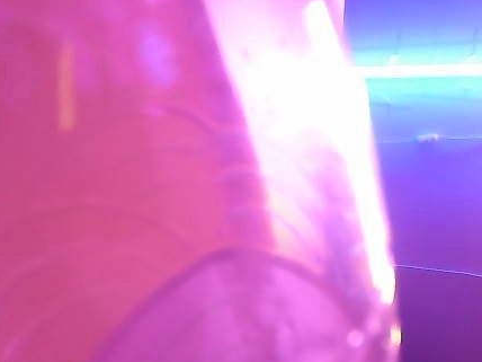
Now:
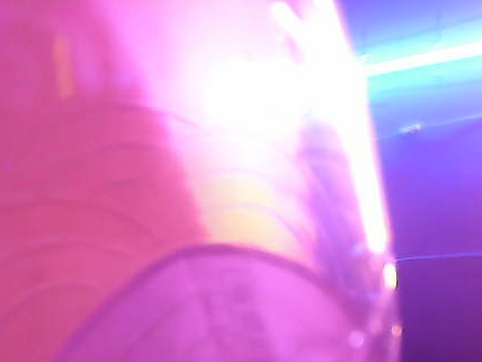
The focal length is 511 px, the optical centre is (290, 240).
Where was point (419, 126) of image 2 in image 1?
[437, 136]
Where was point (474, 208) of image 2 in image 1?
[476, 227]
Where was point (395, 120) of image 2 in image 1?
[415, 126]
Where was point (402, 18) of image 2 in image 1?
[441, 24]
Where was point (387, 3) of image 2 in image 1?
[429, 7]
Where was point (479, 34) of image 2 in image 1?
out of view
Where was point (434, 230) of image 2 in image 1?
[432, 242]
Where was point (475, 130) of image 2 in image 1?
out of view
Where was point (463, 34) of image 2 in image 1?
out of view
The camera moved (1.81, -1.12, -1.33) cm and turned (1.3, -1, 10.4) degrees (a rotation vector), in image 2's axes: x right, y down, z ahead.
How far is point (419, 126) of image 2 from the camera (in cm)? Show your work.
Match in image 1: (437, 136)
Lens distortion: small
Corrected for the turn = (437, 136) rotated by (-1.3, 1, -10.4) degrees = (426, 122)
Disparity in x = 426 − 419 = 7 px, too small to triangulate
Depth by eye ≈ 163.7 cm
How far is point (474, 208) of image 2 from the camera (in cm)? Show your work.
Match in image 1: (476, 227)
Lens distortion: small
Corrected for the turn = (476, 227) rotated by (-1.3, 1, -10.4) degrees = (482, 204)
Disparity in x = 482 − 474 = 8 px, too small to triangulate
Depth by eye ≈ 161.4 cm
